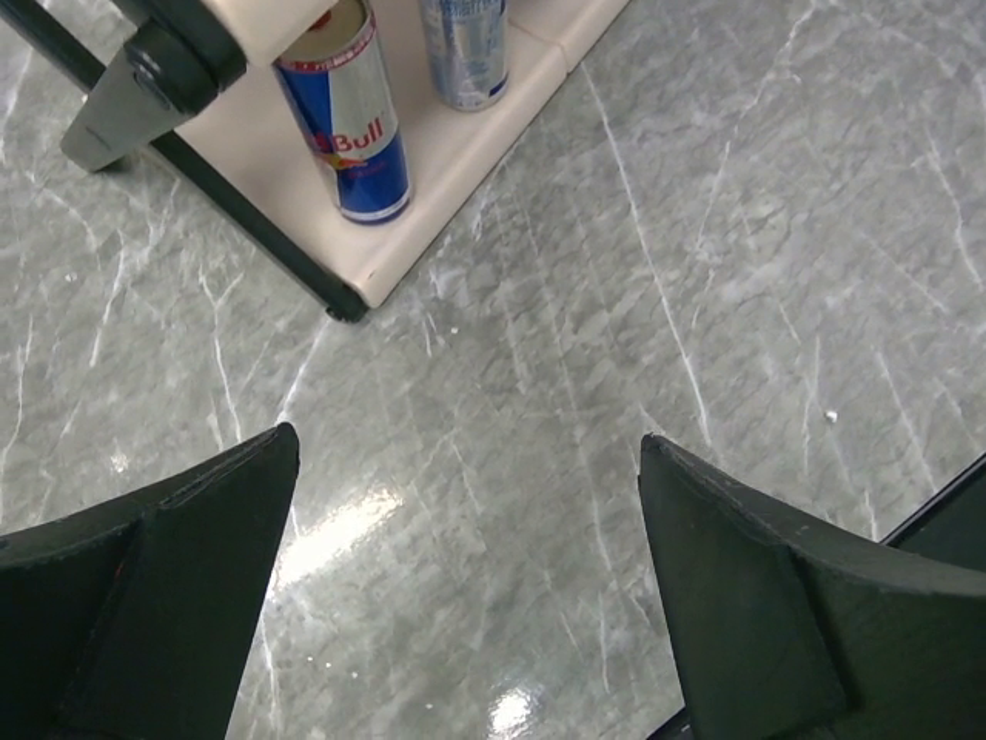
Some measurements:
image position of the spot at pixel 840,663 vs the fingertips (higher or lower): Lower
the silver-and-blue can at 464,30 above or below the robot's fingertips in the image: Above
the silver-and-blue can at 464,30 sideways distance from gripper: Left by 1.3 centimetres
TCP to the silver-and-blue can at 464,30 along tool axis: 29.4 centimetres
